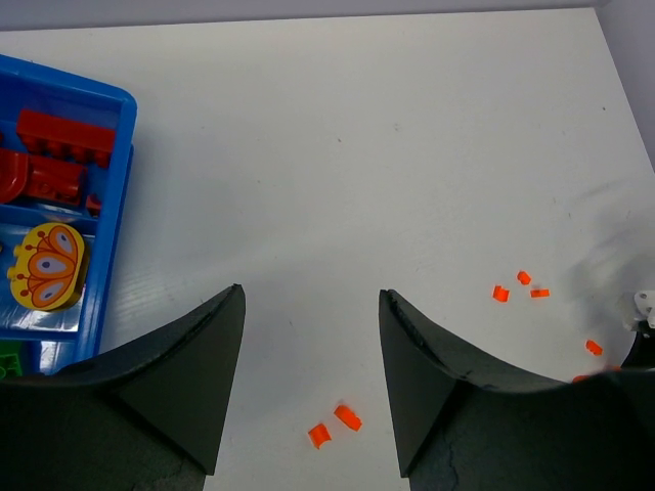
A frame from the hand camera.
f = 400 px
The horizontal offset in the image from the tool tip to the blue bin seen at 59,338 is 18.8 cm left.
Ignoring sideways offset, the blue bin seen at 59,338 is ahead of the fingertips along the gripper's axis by 4.9 cm.
